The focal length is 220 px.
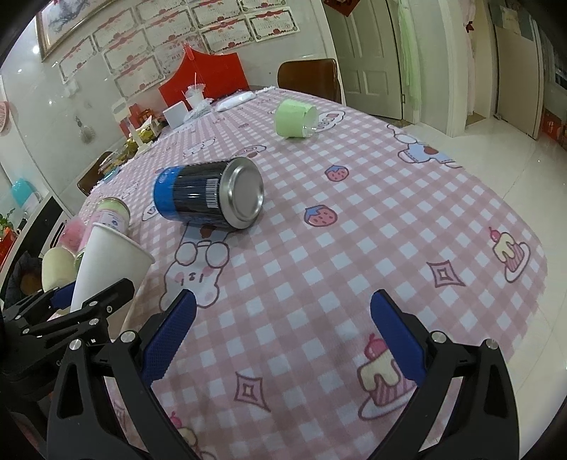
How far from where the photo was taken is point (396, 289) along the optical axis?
129 mm

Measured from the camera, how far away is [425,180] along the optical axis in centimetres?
18.5

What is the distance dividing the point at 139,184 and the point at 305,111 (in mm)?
385

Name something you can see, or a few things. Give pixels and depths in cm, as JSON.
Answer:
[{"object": "green cup", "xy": [293, 119], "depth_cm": 27.2}, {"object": "can", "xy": [212, 197], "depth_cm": 16.8}, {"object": "paper cup", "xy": [106, 265], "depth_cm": 13.3}]

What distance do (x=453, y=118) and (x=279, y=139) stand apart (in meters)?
1.982

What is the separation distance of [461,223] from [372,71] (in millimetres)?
2226

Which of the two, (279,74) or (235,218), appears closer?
(235,218)

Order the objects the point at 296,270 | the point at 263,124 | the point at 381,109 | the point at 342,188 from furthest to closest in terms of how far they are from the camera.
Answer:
the point at 381,109, the point at 263,124, the point at 342,188, the point at 296,270

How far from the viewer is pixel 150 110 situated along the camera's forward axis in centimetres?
89.5

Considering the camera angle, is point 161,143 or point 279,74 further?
point 279,74

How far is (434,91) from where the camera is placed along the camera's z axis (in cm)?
129.7

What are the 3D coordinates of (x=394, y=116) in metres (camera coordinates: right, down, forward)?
(1.135, -1.159, 1.792)

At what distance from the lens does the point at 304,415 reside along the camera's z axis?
0.302 ft

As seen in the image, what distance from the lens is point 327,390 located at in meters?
0.100

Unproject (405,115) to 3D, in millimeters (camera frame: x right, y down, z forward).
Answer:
(1224, -1145, 1695)

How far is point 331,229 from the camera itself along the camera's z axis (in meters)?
0.179

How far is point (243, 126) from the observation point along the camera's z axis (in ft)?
1.407

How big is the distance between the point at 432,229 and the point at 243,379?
180mm
